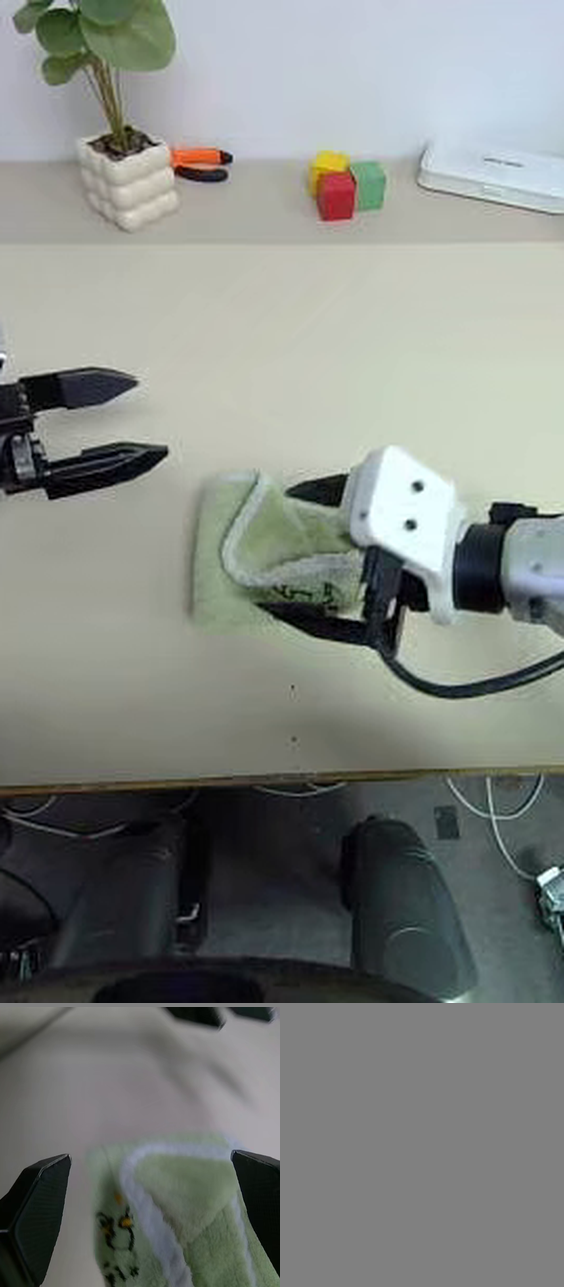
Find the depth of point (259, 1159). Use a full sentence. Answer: In this image, the depth of point (259, 1159) is roughly 85 millimetres.
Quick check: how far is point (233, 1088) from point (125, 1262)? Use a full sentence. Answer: Measured in 3D, the distance from point (233, 1088) to point (125, 1262) is 251 millimetres.
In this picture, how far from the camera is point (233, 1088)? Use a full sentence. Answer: Point (233, 1088) lies at roughly 301 millimetres from the camera.
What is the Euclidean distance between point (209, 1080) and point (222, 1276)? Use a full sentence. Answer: distance from point (209, 1080) to point (222, 1276) is roughly 232 millimetres
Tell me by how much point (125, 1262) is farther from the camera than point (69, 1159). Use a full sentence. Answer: The extra depth of point (125, 1262) over point (69, 1159) is 56 millimetres.
